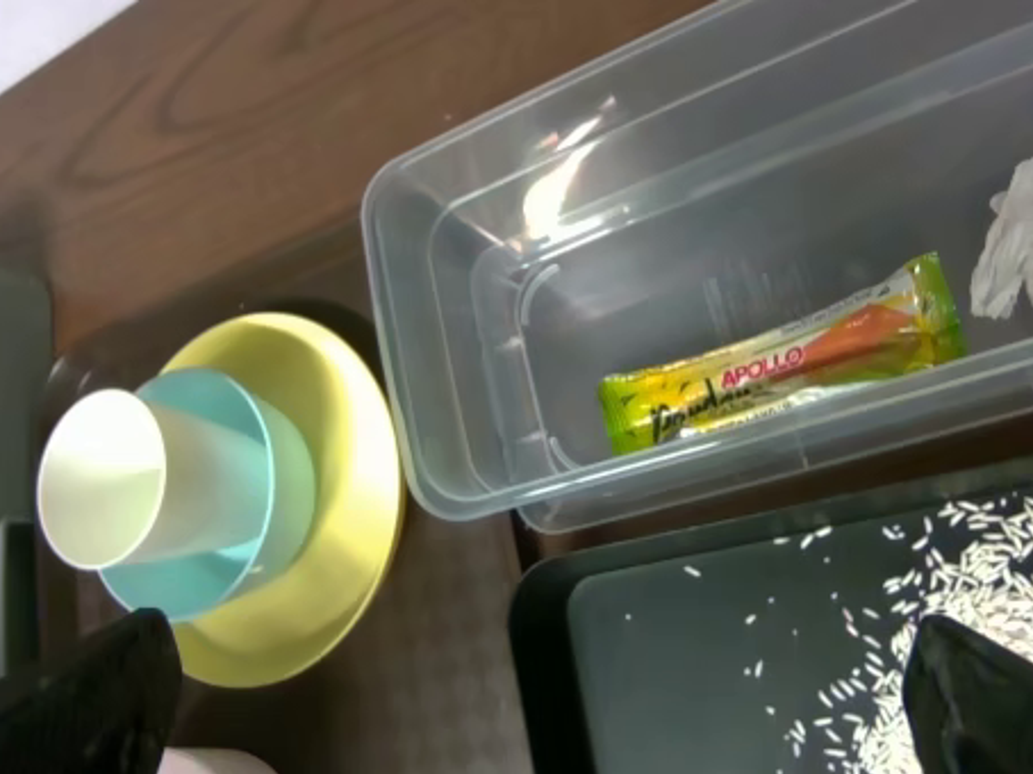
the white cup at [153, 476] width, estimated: 6.7 cm
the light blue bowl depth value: 35.5 cm
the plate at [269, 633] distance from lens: 36.3 cm
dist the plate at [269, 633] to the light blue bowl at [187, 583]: 4.6 cm
